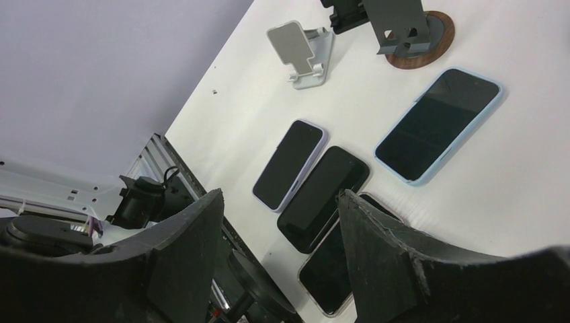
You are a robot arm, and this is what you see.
[request] Express the phone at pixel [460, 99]'s location in a fingertip-centered frame whose axes match the camera (x right, y up, z backward). Units: centimeters.
[reply] (21.2, 9.2, -19.4)
